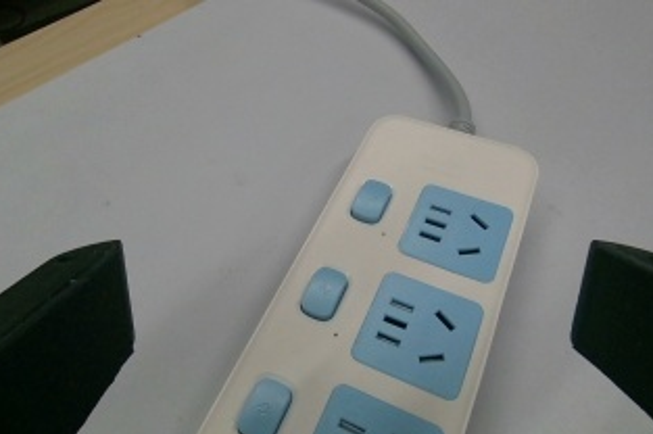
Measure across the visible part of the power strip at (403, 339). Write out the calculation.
Real size ≈ 7.0 cm
Endpoints: (273, 300), (483, 363)
Size in pixels = √((483 - 273)² + (363 - 300)²) = 219 px
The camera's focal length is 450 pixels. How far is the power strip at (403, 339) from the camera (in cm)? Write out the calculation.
Distance = focal length · real size / size in pixels = 450 · 7.0 / 219 = 14.4 cm
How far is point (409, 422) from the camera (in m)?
0.13
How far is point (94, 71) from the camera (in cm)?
26.8
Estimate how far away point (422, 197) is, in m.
0.17
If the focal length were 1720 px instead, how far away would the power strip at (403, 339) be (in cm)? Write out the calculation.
Distance = focal length · real size / size in pixels = 1720 · 7.0 / 219 = 55.0 cm
